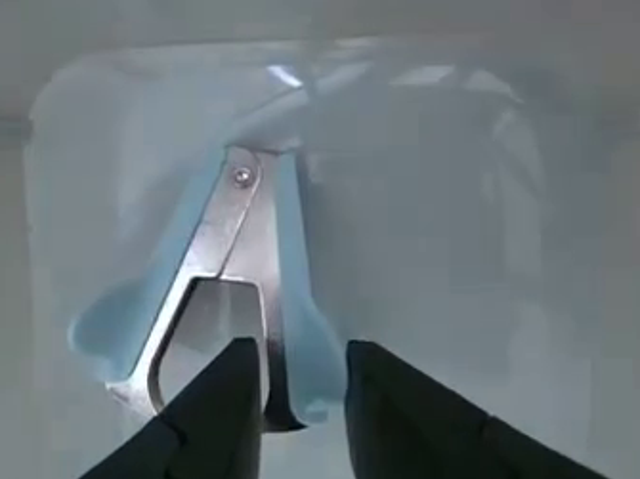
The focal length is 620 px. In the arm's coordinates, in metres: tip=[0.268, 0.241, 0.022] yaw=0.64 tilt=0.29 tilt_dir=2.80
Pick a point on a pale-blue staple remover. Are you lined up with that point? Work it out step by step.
Pale-blue staple remover: pixel (226, 283)
Spot straight below the gripper: (298, 355)
Error right in the picture ≈ -0.015 m
Error up in the picture ≈ 0.012 m
Picture right, in the arm's axes = (cos(yaw), sin(yaw)) = (cos(0.64), sin(0.64)) = (0.802, 0.597)
Picture up, in the arm's axes = (-sin(yaw), cos(yaw)) = (-0.597, 0.802)
Move = error right · picture right + error up · picture up = -0.015 · (0.802, 0.597) + 0.012 · (-0.597, 0.802) = (-0.019, 0.001) m
Goal = tip + move = (0.268, 0.241) + (-0.019, 0.001) = (0.249, 0.242) m
Length of the move = √((-0.019)² + 0.001²) = 0.019 m
Lined up (within 0.02 m)? 0.019 < 0.02, so yes
